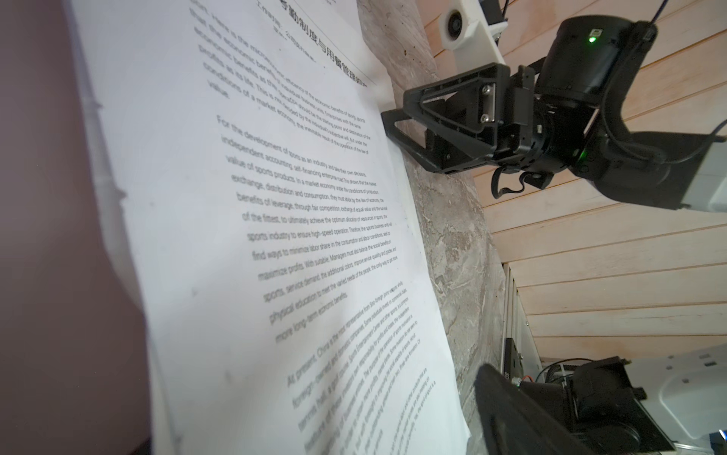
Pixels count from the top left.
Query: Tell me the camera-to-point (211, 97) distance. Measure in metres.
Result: That's 0.103 meters.
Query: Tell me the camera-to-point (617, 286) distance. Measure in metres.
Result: That's 0.533 meters.
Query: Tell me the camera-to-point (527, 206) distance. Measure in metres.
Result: That's 0.558 meters.
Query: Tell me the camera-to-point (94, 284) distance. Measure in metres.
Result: That's 0.073 meters.
